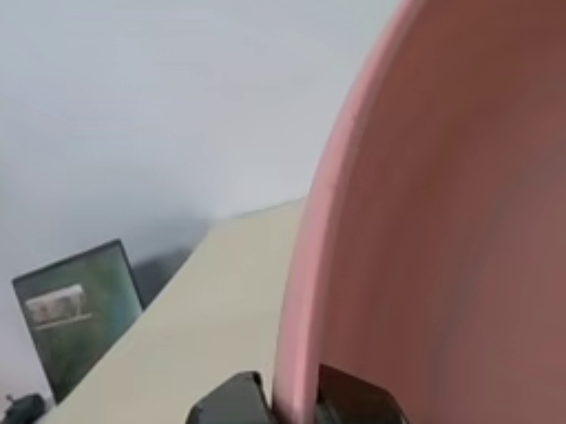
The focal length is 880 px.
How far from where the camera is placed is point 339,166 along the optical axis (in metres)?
0.093

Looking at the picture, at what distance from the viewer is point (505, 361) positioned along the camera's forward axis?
138 millimetres

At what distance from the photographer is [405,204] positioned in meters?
0.127

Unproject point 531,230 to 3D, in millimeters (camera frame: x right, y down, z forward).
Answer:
(41, 4, 150)

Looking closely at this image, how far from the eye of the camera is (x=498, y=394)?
0.135 meters

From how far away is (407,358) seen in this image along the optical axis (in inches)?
4.85

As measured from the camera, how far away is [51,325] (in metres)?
1.175

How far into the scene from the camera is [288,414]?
83mm

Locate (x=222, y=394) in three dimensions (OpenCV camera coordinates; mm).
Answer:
(-6, 18, 85)

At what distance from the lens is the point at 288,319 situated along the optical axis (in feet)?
0.291

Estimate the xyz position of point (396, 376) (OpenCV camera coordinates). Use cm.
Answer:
(1.5, 2.3, 12.0)

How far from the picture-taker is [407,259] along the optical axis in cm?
12.7
